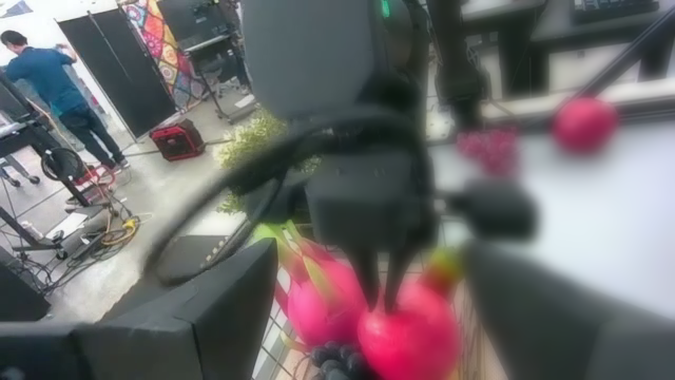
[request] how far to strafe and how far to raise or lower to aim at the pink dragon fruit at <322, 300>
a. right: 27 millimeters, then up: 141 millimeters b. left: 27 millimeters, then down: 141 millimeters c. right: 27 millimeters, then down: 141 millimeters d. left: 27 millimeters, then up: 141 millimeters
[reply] b
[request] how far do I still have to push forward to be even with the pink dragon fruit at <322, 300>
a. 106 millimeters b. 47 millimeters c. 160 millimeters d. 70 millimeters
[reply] c
